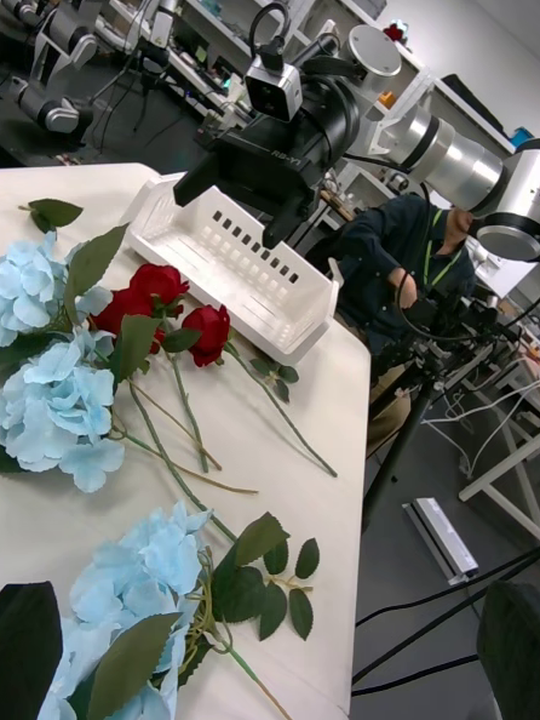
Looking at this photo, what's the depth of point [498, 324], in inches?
around 47.3 in

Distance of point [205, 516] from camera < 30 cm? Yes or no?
no

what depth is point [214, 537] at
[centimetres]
around 47.4 cm

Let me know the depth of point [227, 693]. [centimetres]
around 36.9 cm

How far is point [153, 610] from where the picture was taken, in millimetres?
around 292 mm

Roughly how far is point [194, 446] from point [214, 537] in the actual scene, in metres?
around 0.113 m

